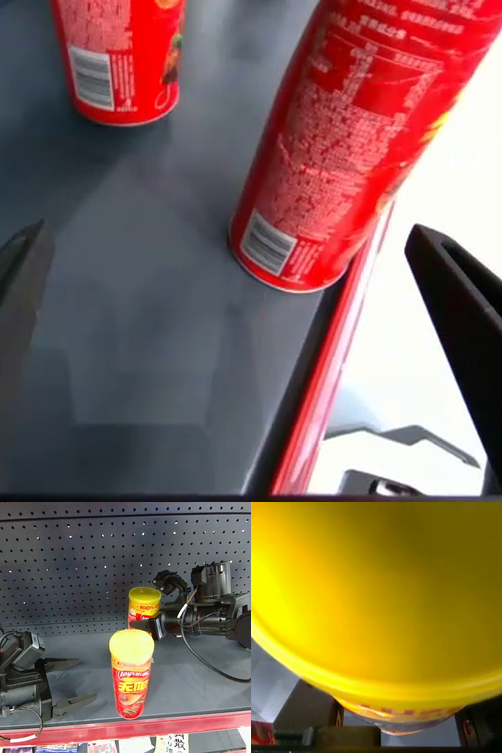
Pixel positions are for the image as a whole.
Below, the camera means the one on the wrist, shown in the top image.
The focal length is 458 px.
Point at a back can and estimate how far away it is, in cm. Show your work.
Position in the image: (116, 63)
Edges: (65, 63), (179, 63)
Apparent size = 179 - 65 = 114 px
Physical size ~ 5.9 cm
Distance = focal length * physical size / apparent size = 458 * 5.9 / 114 = 23.7 cm
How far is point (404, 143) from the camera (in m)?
0.152
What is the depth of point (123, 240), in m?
0.237
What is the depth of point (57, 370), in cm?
19.7
